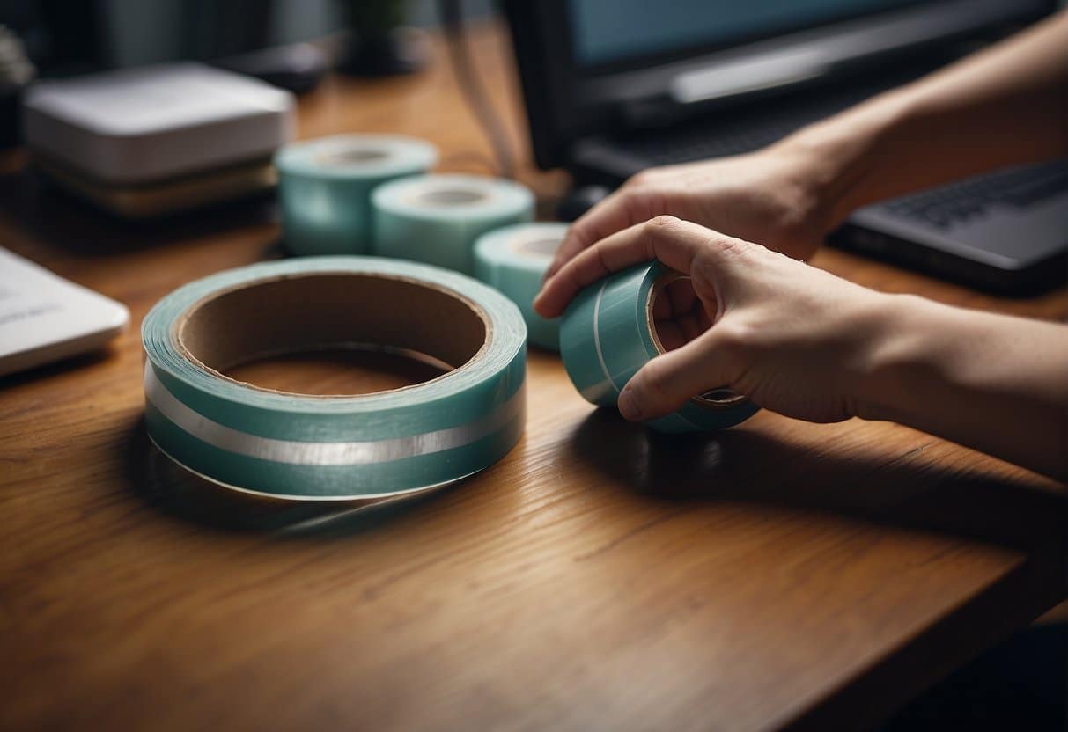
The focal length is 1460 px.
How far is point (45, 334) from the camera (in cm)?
65.9
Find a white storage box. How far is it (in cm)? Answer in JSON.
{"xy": [156, 123], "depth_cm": 81.2}
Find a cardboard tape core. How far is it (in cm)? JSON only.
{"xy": [330, 319], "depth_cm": 70.3}
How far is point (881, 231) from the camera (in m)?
0.79
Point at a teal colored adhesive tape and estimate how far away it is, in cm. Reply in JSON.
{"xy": [334, 424], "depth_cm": 55.6}
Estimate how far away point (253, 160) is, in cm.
86.3
